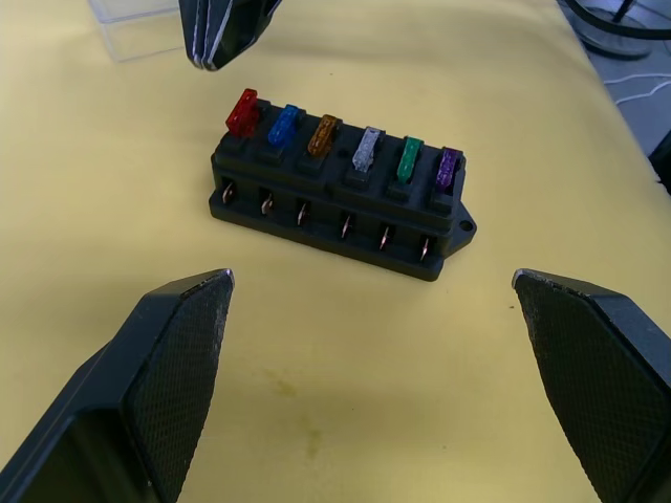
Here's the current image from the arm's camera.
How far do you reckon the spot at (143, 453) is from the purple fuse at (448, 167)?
12.9 cm.
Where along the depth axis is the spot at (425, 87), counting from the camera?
23.9 cm.
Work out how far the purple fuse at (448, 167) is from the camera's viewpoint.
14.9 cm.
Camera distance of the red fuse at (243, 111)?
16.0 cm.
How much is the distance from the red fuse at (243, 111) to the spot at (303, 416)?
11.4 cm.
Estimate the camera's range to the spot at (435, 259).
15.5 cm.
